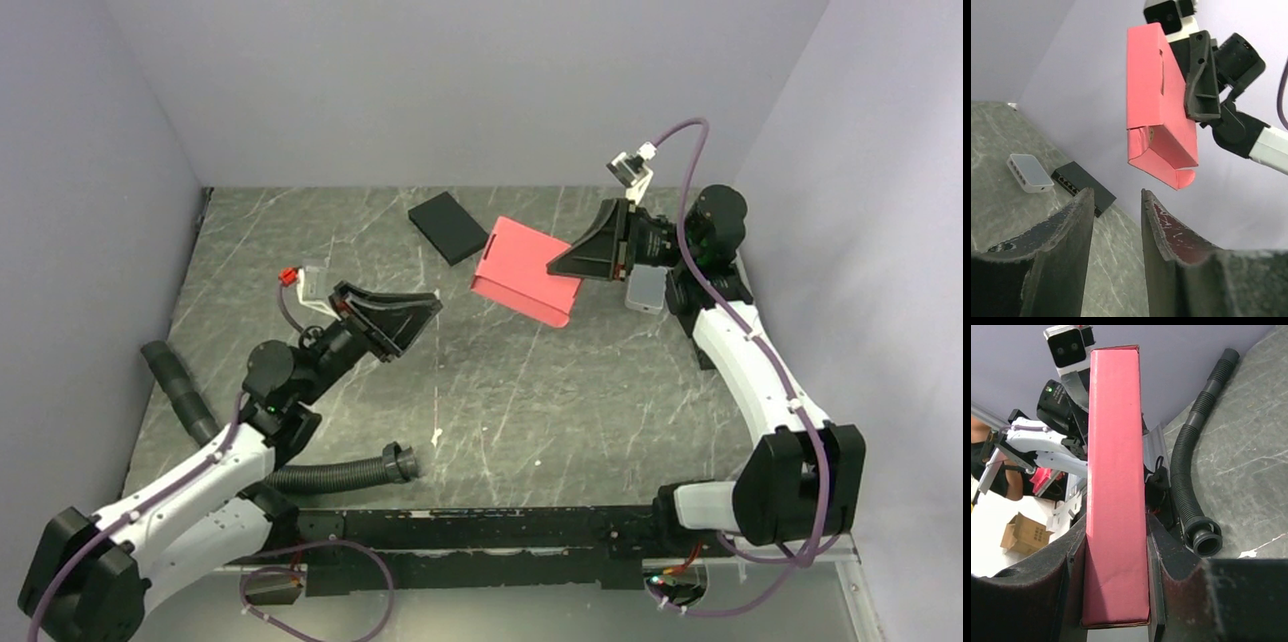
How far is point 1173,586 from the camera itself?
42 millimetres

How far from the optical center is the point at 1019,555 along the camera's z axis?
2858 millimetres

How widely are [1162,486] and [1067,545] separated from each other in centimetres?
60.4

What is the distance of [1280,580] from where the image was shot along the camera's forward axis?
3.2 cm

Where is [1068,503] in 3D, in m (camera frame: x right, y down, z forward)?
(-0.241, 0.080, 1.153)

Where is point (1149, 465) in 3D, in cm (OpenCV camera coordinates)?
(5.7, -5.1, 83.7)

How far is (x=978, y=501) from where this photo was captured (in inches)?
117.78

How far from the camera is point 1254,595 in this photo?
0.031 metres

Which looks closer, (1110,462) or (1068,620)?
(1068,620)

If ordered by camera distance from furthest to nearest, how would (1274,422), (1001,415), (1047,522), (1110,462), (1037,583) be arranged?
(1047,522)
(1001,415)
(1274,422)
(1110,462)
(1037,583)

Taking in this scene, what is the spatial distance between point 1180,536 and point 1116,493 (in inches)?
20.52

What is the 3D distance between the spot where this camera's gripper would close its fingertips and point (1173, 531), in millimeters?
508

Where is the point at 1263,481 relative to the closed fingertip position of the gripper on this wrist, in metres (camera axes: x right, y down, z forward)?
(0.248, -0.021, 0.368)

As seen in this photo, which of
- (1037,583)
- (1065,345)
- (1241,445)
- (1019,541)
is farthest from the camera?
(1019,541)

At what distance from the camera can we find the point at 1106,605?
0.102 metres

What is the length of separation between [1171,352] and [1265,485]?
17.69 inches

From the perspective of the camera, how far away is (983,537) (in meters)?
2.792

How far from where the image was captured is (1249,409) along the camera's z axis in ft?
2.072

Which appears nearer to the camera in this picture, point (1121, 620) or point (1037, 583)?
point (1037, 583)

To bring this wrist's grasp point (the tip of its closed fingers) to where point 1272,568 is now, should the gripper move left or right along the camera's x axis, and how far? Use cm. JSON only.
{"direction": "right", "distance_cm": 2.0}

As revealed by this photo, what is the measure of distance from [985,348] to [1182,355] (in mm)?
506

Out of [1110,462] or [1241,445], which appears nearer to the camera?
[1110,462]

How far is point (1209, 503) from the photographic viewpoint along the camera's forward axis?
59.8cm

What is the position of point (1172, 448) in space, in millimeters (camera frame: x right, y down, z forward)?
(120, -99, 802)

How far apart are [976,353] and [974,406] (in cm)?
15.9

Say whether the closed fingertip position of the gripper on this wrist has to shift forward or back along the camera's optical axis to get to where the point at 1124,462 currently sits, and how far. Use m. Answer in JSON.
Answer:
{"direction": "back", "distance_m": 0.027}

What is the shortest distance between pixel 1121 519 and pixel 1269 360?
0.698 meters
